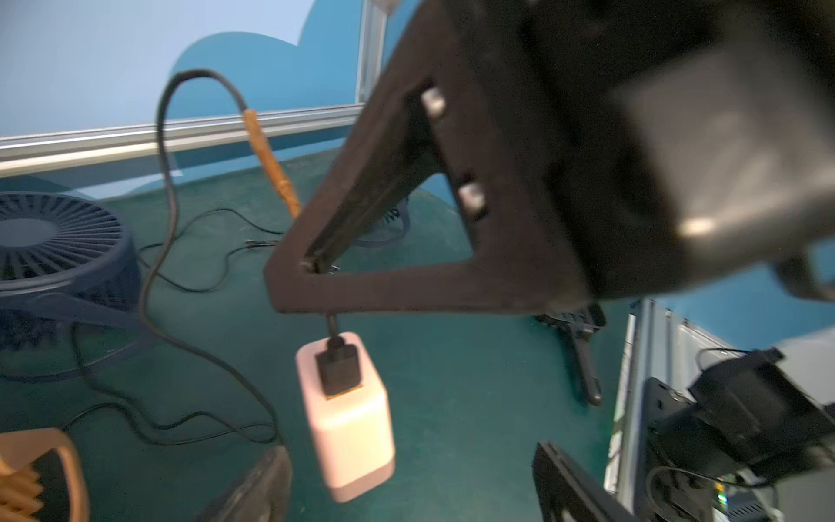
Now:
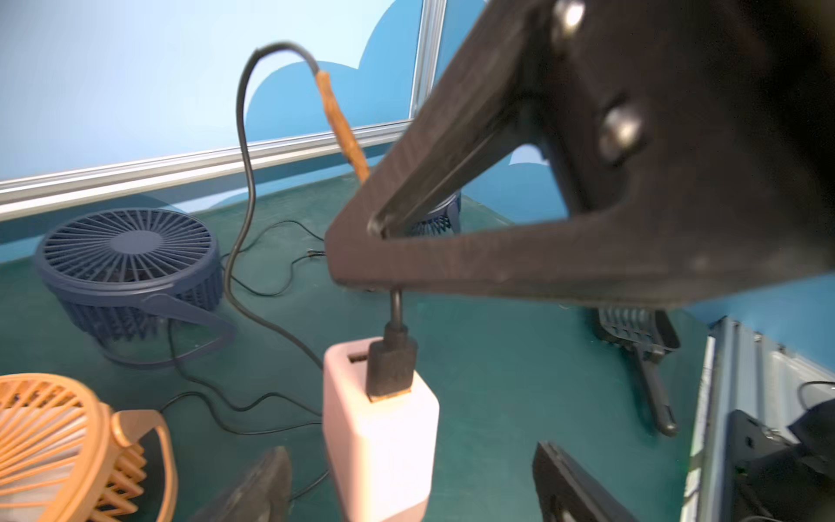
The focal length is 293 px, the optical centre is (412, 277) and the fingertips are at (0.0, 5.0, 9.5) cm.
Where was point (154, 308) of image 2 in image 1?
[45, 310]
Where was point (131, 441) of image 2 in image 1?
[15, 468]
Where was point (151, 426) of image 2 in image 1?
[49, 447]
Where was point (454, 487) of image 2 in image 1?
[405, 473]
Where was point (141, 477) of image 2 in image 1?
[36, 507]
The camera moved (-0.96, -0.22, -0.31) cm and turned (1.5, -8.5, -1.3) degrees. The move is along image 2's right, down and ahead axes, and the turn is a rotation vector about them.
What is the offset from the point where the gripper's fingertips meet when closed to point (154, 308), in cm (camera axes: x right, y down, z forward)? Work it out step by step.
In image 1: (45, 310)
Lens distortion: small
Without the rotation = (45, 310) rotated by (-1.5, 8.5, 1.3) degrees = (138, 306)
Disparity in x = 138 - 154 = -16 px
Pixels from centre = 138 - 412 = -274 px
Depth = (focal length · move right - pixels from centre · move ahead) / disparity = (293 · (-0.96) - (-274) · (-0.31)) / (-16) = (-281.28 - 84.94) / (-16) = -366.22 / (-16) = 22.9 cm
Right of the camera ≈ -20.2 cm
Down from the camera ≈ 2.1 cm
From the fingertips = (right, down, depth) - fingertips = (-20.2, 2.1, 22.9) - (0.0, 5.0, 9.5) = (-20.2, -2.9, 13.4) cm
Between the fingers? no
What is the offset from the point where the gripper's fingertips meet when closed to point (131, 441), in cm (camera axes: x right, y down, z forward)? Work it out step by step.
In image 1: (15, 468)
Lens distortion: small
Without the rotation = (15, 468) rotated by (-1.5, 8.5, 1.3) degrees = (110, 440)
Disparity in x = 110 - 131 = -21 px
Pixels from centre = 110 - 412 = -302 px
Depth = (focal length · move right - pixels from centre · move ahead) / disparity = (293 · (-0.96) - (-302) · (-0.31)) / (-21) = (-281.28 - 93.62) / (-21) = -374.9 / (-21) = 17.9 cm
Right of the camera ≈ -17.3 cm
Down from the camera ≈ 9.3 cm
From the fingertips = (right, down, depth) - fingertips = (-17.3, 9.3, 17.9) - (0.0, 5.0, 9.5) = (-17.3, 4.3, 8.4) cm
Between the fingers? no
